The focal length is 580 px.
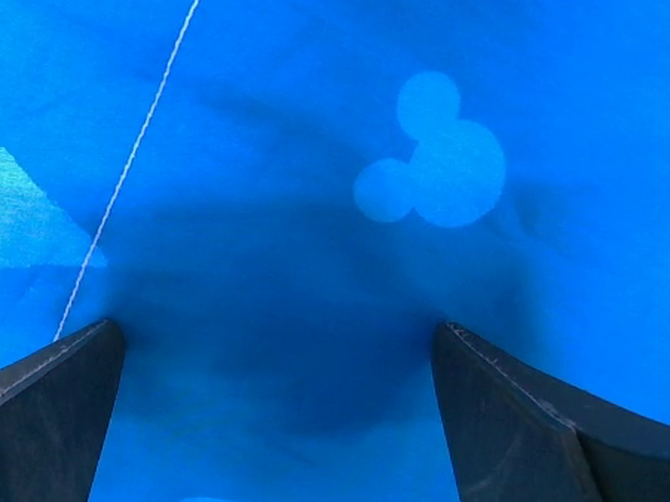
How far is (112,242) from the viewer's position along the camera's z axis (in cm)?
13.6

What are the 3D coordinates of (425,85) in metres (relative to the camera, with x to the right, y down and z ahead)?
(0.020, -0.037, 0.132)

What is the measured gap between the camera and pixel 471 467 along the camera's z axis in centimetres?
11.6

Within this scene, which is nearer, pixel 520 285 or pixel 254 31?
pixel 254 31

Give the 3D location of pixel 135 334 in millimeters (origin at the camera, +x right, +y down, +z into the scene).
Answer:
(-50, 21, 142)

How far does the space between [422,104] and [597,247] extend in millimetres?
57

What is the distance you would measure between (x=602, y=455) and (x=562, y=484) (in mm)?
11

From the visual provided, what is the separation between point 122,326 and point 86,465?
0.034 meters

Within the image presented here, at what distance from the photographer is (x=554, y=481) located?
7.9 cm

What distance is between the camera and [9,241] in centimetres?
13.4

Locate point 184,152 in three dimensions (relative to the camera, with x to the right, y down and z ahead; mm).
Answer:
(-34, -23, 131)

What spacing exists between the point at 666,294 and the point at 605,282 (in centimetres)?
1.7

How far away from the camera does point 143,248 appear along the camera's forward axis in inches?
5.39

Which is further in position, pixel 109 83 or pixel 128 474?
pixel 128 474

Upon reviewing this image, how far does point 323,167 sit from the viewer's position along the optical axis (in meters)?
0.135

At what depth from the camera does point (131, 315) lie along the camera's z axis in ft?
0.462

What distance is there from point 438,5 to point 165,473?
0.135 m

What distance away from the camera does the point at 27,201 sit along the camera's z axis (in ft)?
0.432

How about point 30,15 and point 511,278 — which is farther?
point 511,278

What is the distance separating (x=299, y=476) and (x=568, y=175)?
0.104 meters

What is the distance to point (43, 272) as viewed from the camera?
0.136 meters
